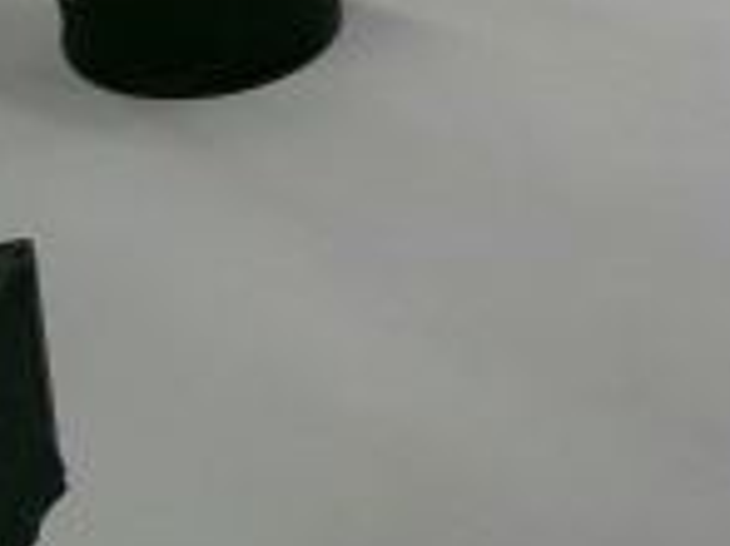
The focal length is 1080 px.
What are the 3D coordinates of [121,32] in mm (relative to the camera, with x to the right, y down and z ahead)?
(-64, -64, 287)

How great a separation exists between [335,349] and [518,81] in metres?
0.108

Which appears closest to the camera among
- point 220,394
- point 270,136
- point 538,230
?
point 220,394

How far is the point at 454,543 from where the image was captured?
18.7cm

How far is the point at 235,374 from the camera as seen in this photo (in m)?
0.220

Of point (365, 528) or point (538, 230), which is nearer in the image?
point (365, 528)

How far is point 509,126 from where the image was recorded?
10.89 inches

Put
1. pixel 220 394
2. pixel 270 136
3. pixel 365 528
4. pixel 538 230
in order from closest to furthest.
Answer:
pixel 365 528
pixel 220 394
pixel 538 230
pixel 270 136

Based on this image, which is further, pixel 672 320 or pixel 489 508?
pixel 672 320

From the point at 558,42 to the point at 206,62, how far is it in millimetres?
100

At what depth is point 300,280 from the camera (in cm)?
23.9

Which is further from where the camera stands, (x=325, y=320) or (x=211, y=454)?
(x=325, y=320)

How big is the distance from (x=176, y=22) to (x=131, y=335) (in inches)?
3.72

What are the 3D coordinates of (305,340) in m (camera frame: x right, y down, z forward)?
(-0.012, 0.014, 0.226)

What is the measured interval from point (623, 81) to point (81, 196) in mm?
145

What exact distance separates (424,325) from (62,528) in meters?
0.080

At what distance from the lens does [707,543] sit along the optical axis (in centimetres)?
18.3

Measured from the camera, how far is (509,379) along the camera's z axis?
0.700 ft

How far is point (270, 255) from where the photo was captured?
246 millimetres

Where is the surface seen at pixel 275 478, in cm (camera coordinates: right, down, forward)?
(-1.6, 3.7, 20.0)

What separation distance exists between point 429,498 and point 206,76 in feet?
0.480

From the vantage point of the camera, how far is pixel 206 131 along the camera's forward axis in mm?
284

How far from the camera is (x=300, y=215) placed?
10.08 inches
